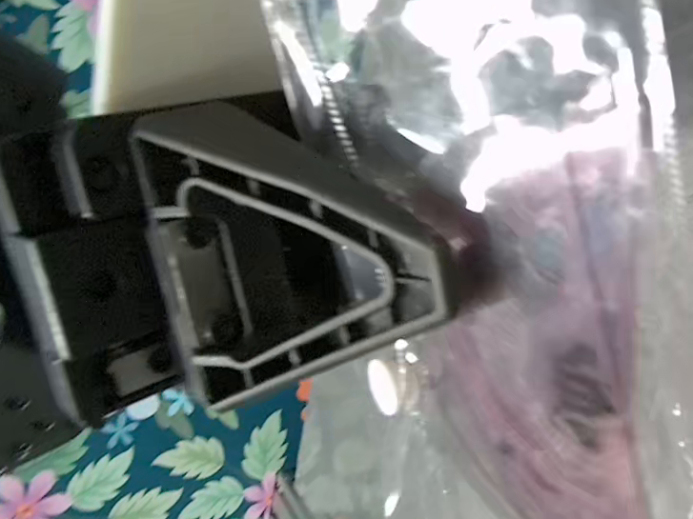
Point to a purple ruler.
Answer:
[563, 409]

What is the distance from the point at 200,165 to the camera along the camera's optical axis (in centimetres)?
15.5

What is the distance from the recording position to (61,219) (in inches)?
6.57

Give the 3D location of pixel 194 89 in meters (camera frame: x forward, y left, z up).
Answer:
(0.176, 0.035, 0.040)

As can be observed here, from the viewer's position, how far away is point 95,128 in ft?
0.53

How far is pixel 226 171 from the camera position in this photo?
6.06 inches

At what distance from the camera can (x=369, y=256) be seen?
135 mm

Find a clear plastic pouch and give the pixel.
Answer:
(480, 15)

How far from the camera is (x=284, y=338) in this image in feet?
0.52

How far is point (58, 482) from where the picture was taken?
81.1 cm

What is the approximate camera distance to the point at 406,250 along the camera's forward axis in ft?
0.42
